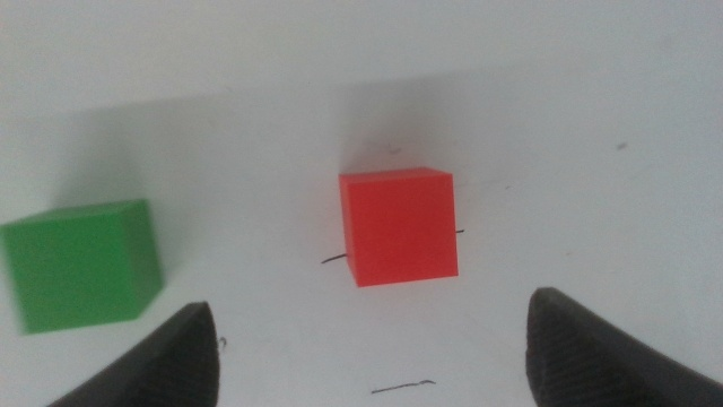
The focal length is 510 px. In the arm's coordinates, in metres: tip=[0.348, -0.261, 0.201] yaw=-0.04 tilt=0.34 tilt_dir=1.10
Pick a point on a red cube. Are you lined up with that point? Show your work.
Red cube: pixel (398, 226)
Where the gripper would land: (330, 238)
Offset right in the image ≈ 0.023 m
Offset up in the image ≈ 0.013 m
Image right, in the arm's axes = (cos(yaw), sin(yaw)) = (cos(-0.04), sin(-0.04)) = (0.999, -0.040)
Image up, in the arm's axes = (-sin(yaw), cos(yaw)) = (0.040, 0.999)
Move = offset right × image right + offset up × image up = 0.023 × (0.999, -0.040) + 0.013 × (0.040, 0.999) = (0.023, 0.012) m
Target = tip + move = (0.348, -0.261) + (0.023, 0.012) = (0.371, -0.249) m
Length of the move = √(0.023² + 0.012²) = 0.026 m
Lined up (within 0.02 m)? 0.026 ≥ 0.02, so no
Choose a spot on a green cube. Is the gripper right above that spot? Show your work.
Green cube: pixel (78, 263)
Where the gripper would land: (330, 238)
Offset right in the image ≈ -0.109 m
Offset up in the image ≈ 0.003 m
Image right, in the arm's axes = (cos(yaw), sin(yaw)) = (cos(-0.04), sin(-0.04)) = (0.999, -0.040)
Image up, in the arm's axes = (-sin(yaw), cos(yaw)) = (0.040, 0.999)
Move = offset right × image right + offset up × image up = -0.109 × (0.999, -0.040) + 0.003 × (0.040, 0.999) = (-0.109, 0.007) m
Target = tip + move = (0.348, -0.261) + (-0.109, 0.007) = (0.239, -0.254) m
Length of the move = √((-0.109)² + 0.007²) = 0.109 m
Lined up (within 0.02 m)? 0.109 ≥ 0.02, so no
